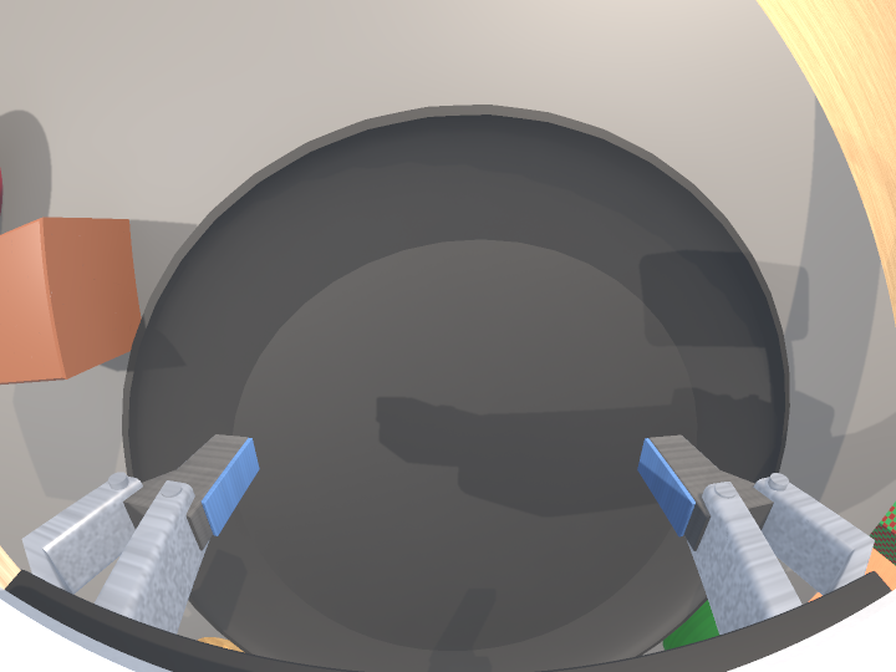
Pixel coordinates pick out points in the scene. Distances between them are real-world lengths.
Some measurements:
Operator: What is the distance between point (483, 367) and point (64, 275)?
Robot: around 14.3cm
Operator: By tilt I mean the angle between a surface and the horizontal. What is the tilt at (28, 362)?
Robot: around 0°
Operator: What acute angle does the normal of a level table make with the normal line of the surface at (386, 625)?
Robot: around 0°
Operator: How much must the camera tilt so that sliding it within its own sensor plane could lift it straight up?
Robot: around 77°
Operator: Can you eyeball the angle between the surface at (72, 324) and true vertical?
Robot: around 0°
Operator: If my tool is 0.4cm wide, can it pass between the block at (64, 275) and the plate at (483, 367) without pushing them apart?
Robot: yes
